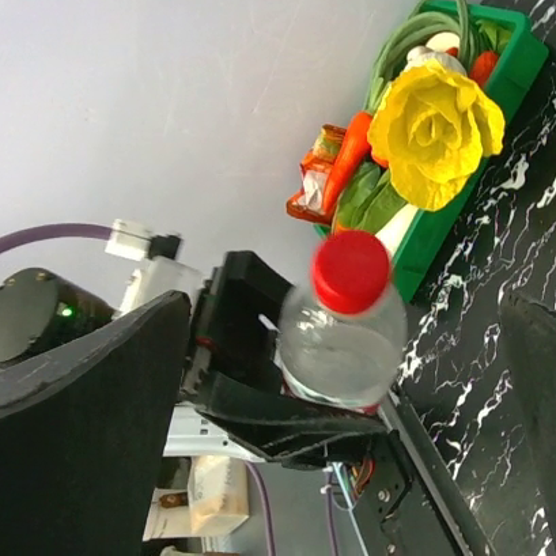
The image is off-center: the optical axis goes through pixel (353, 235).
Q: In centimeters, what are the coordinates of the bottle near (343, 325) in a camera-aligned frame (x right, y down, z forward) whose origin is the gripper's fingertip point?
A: -0.3, 2.2, 9.4
